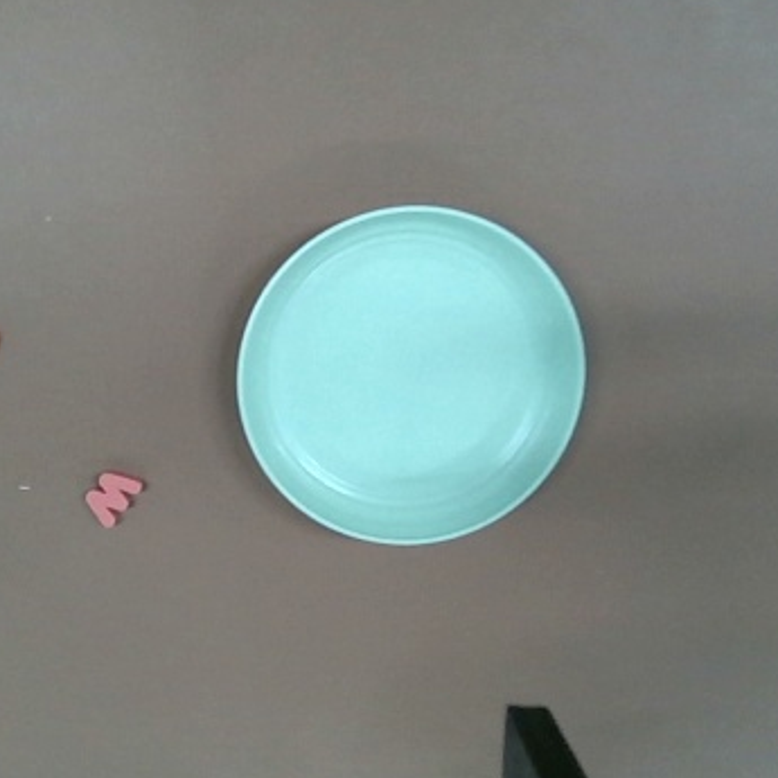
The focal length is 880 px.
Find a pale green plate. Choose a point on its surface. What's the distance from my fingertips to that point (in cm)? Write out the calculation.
Where the fingertips would meet: at (254, 725), depth ≈ 16.4 cm
Pale green plate: at (411, 373), depth ≈ 51.7 cm
Ahead = object depth - fingertip depth = 51.7 - 16.4 = 35.3 cm
Right of the fingertips ≈ 6.9 cm
Down from the fingertips ≈ -8.0 cm
Total distance = √(ahead² + right² + down²) = √(35.3² + 6.9² + (-8.0)²) = 36.8 cm
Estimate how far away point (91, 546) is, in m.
0.546
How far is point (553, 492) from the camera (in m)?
0.543
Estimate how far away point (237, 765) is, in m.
0.589
